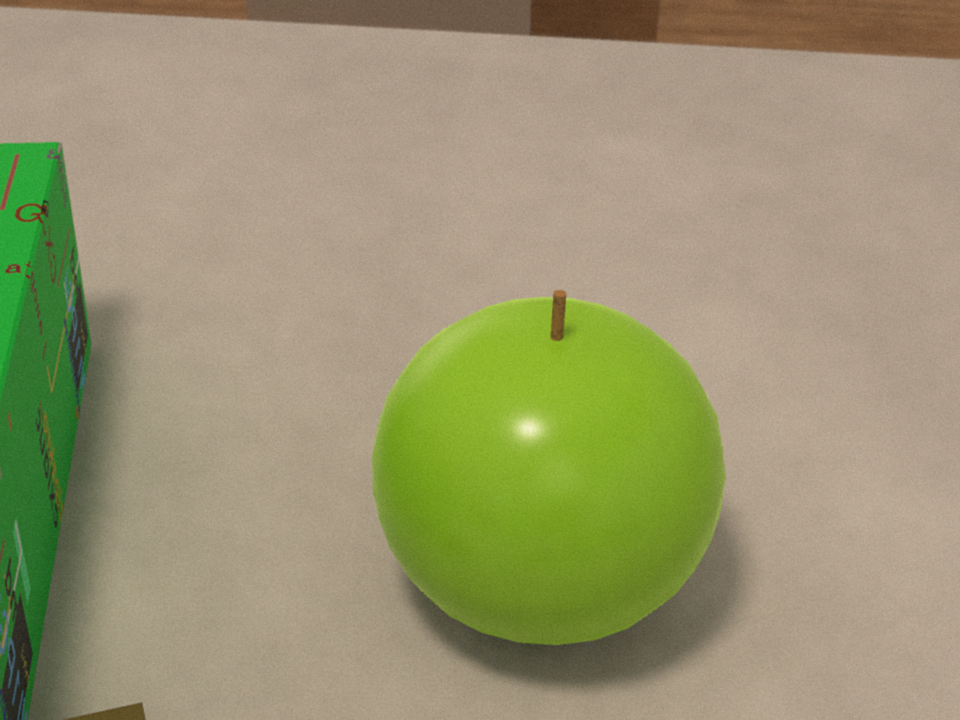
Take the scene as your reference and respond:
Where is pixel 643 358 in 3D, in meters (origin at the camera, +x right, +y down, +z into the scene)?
(0.032, 0.000, 0.300)

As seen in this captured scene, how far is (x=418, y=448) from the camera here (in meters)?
0.29

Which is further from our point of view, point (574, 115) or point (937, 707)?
point (574, 115)

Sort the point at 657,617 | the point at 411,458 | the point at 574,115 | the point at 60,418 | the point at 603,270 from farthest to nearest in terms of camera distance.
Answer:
1. the point at 574,115
2. the point at 603,270
3. the point at 60,418
4. the point at 657,617
5. the point at 411,458

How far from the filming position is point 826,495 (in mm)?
366

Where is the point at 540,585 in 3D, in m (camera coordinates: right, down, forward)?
(0.011, 0.042, 0.290)

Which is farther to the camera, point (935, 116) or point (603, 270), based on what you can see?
point (935, 116)

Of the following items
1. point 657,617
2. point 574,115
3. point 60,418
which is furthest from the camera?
point 574,115

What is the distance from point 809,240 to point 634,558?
0.636ft

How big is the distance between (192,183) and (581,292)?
0.420ft

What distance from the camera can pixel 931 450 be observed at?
1.247 feet

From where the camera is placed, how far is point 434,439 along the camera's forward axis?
29.3 centimetres

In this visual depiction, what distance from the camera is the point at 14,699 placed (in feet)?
0.96

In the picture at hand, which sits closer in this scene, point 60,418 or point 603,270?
point 60,418

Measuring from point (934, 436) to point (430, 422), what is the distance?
0.496ft

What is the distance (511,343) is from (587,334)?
0.049 feet

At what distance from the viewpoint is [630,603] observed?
0.977 ft

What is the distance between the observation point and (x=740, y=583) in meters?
0.34

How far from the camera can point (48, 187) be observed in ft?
1.16

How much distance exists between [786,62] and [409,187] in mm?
161

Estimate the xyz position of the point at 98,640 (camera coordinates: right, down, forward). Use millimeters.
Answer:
(-79, 58, 323)

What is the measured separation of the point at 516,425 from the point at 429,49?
0.29m

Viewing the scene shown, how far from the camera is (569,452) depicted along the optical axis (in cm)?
28.5
